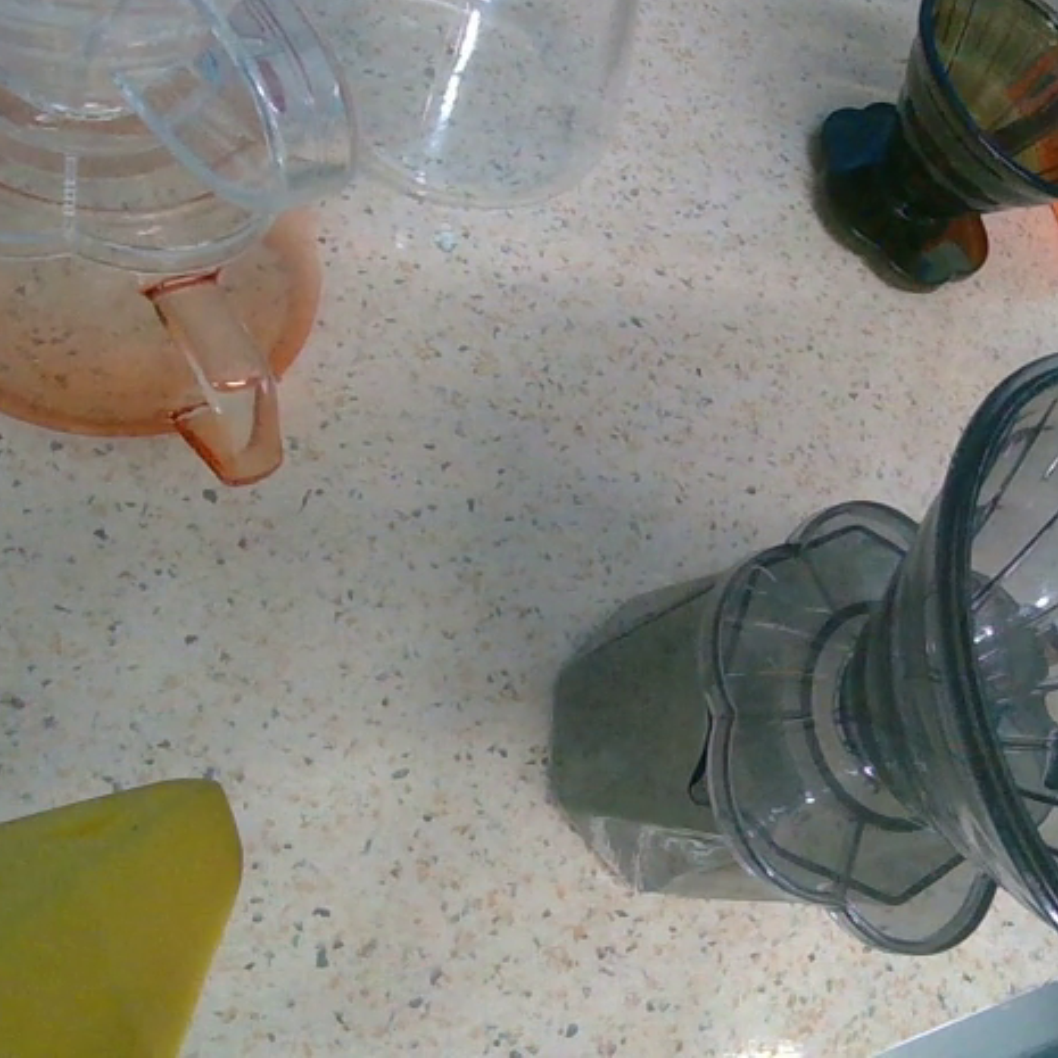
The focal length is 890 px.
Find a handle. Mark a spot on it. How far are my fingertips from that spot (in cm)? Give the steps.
Where the fingertips would meet: at (669, 836), depth ≈ 9.3 cm
Handle: at (230, 426), depth ≈ 18.9 cm
Ahead = object depth − fingertip depth = 18.9 − 9.3 = 9.6 cm
Right of the fingertips ≈ -9.3 cm
Down from the fingertips ≈ -5.2 cm
Straight-line distance = √(ahead² + right² + down²) = √(9.6² + (-9.3)² + (-5.2)²) = 14.3 cm
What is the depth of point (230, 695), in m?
0.23
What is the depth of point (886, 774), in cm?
16.9
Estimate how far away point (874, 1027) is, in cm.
27.9
